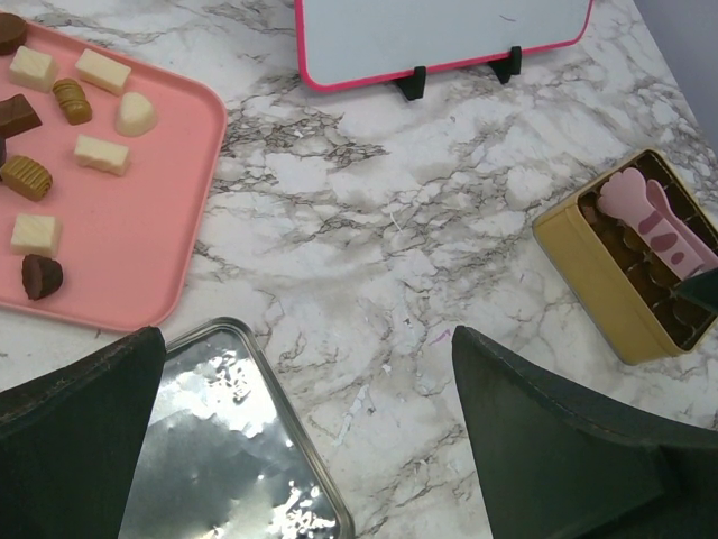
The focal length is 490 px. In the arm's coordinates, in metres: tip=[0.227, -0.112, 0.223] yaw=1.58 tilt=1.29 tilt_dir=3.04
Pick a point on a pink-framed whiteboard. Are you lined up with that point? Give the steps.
Pink-framed whiteboard: at (369, 39)
Going straight down, the gripper lands at: (212, 416)
Error right in the picture ≈ 0.107 m
Error up in the picture ≈ 0.331 m
Picture right, in the arm's axes = (cos(yaw), sin(yaw)) = (cos(1.58), sin(1.58)) = (-0.009, 1.000)
Picture up, in the arm's axes = (-sin(yaw), cos(yaw)) = (-1.000, -0.009)
Move = error right · picture right + error up · picture up = 0.107 · (-0.009, 1.000) + 0.331 · (-1.000, -0.009) = (-0.332, 0.104) m
New position = tip + move = (0.227, -0.112) + (-0.332, 0.104) = (-0.105, -0.008) m
Length of the move = √((-0.332)² + 0.104²) = 0.348 m
Lined up (within 0.02 m)? 0.348 ≥ 0.02, so no
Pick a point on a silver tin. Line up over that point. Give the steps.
Silver tin: at (231, 476)
Going straight down, the gripper lands at: (212, 416)
Error right in the picture ≈ 0.016 m
Error up in the picture ≈ -0.038 m
Picture right, in the arm's axes = (cos(yaw), sin(yaw)) = (cos(1.58), sin(1.58)) = (-0.009, 1.000)
Picture up, in the arm's axes = (-sin(yaw), cos(yaw)) = (-1.000, -0.009)
Move = error right · picture right + error up · picture up = 0.016 · (-0.009, 1.000) + (-0.038) · (-1.000, -0.009) = (0.038, 0.016) m
New position = tip + move = (0.227, -0.112) + (0.038, 0.016) = (0.265, -0.096) m
Length of the move = √(0.038² + 0.016²) = 0.041 m
Lined up before moving (within 0.02 m)? 0.041 ≥ 0.02, so no
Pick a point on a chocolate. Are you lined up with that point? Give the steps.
Chocolate: at (9, 117)
Going straight down, the gripper lands at: (212, 416)
Error right in the picture ≈ -0.159 m
Error up in the picture ≈ 0.194 m
Picture right, in the arm's axes = (cos(yaw), sin(yaw)) = (cos(1.58), sin(1.58)) = (-0.009, 1.000)
Picture up, in the arm's axes = (-sin(yaw), cos(yaw)) = (-1.000, -0.009)
Move = error right · picture right + error up · picture up = -0.159 · (-0.009, 1.000) + 0.194 · (-1.000, -0.009) = (-0.193, -0.161) m
New position = tip + move = (0.227, -0.112) + (-0.193, -0.161) = (0.034, -0.273) m
Length of the move = √((-0.193)² + (-0.161)²) = 0.251 m
Lined up (within 0.02 m)? 0.251 ≥ 0.02, so no
